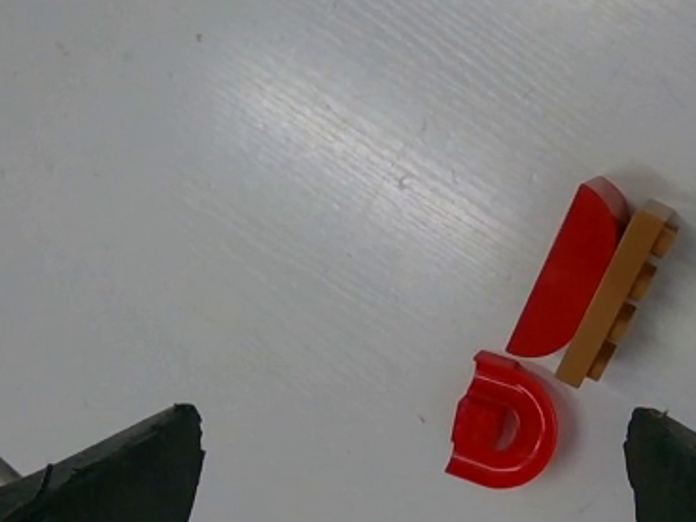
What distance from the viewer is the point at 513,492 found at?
0.296m

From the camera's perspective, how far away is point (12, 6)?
1.224 ft

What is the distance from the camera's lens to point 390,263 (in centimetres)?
30.3

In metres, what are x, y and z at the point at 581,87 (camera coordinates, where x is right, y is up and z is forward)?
(0.081, 0.060, 0.255)

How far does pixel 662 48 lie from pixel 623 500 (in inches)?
6.56

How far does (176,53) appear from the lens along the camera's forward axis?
334 mm

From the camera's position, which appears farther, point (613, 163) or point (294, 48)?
point (294, 48)

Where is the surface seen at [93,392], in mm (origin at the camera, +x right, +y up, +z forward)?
(-132, -70, 402)

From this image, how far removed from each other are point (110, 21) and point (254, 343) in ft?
0.503

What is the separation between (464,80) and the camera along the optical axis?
0.901 feet

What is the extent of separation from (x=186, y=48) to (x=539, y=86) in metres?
0.154

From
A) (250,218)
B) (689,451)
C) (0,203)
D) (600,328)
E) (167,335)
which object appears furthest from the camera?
(0,203)

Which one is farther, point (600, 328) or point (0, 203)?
point (0, 203)

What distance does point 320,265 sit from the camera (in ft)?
1.047

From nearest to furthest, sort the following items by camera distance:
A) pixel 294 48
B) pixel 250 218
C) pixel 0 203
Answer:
pixel 294 48, pixel 250 218, pixel 0 203

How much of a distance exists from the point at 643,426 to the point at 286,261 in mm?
215

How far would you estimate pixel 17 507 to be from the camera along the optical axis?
0.315 feet

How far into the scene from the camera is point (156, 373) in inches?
14.87

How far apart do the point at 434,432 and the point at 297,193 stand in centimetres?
11.5

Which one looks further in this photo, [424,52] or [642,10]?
[424,52]

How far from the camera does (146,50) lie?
0.341 m

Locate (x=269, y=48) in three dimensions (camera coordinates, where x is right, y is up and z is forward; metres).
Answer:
(-0.030, 0.084, 0.311)

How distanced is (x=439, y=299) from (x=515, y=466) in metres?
0.072
